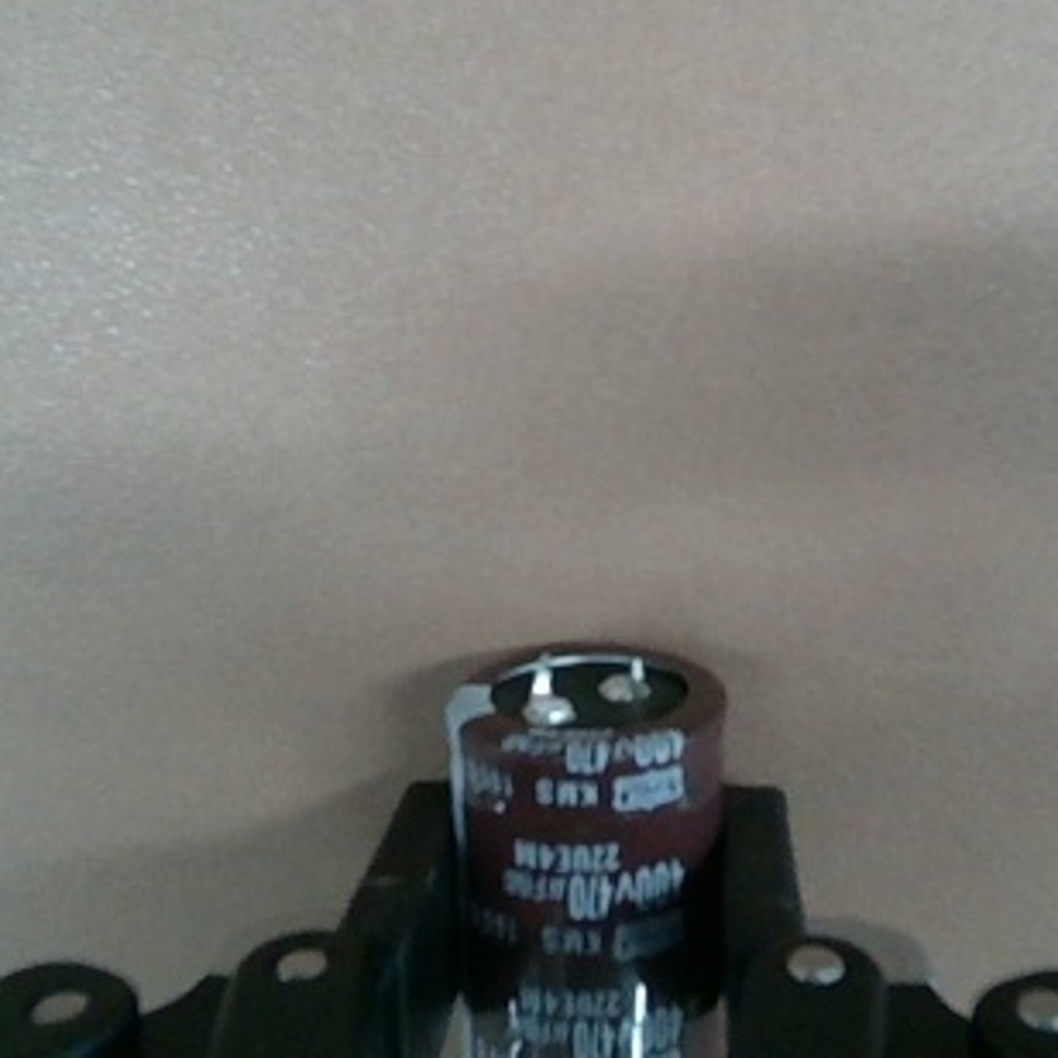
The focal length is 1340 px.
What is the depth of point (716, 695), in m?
0.14
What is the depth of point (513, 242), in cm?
15.8
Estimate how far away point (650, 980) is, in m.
0.13
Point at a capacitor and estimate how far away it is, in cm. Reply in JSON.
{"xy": [582, 743], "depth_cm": 12.8}
